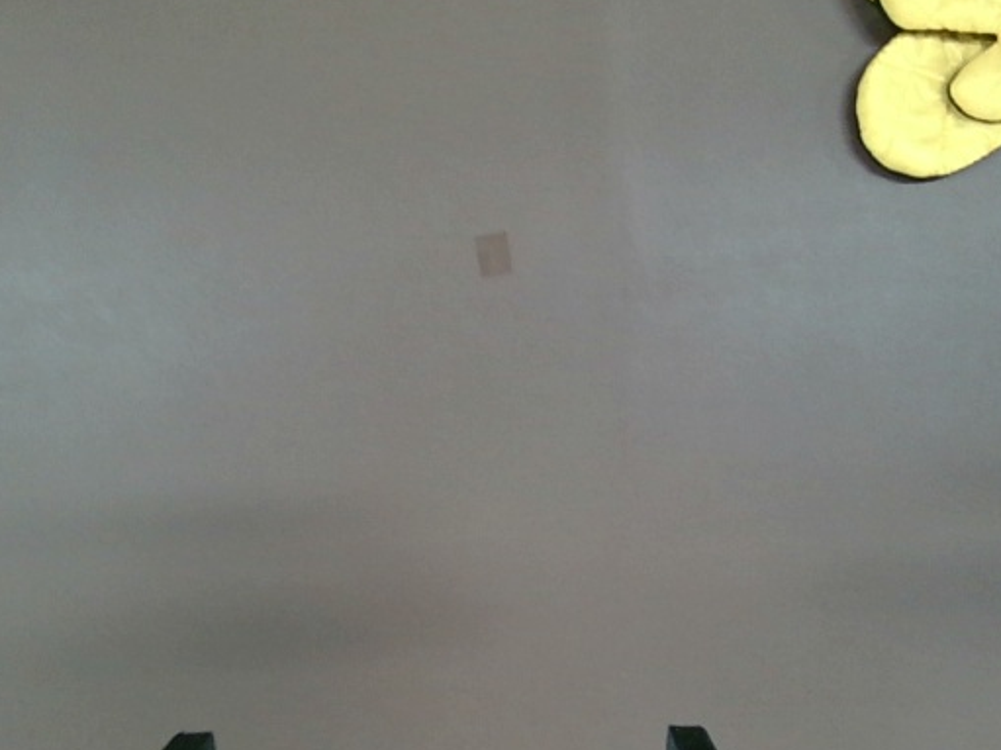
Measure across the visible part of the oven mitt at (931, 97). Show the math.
Actual size ~ 9.8 cm
Edges: (891, 42), (976, 159)
Apparent size = sqrt((976 - 891)**2 + (159 - 42)**2) = 145 px
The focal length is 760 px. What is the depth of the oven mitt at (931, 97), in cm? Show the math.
Depth = focal length * actual size / apparent size = 760 * 9.8 / 145 = 51.4 cm
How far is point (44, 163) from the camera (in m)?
0.55
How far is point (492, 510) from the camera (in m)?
0.57
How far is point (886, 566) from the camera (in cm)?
56.3
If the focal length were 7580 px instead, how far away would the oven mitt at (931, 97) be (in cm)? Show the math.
Depth = focal length * actual size / apparent size = 7580 * 9.8 / 145 = 512.3 cm
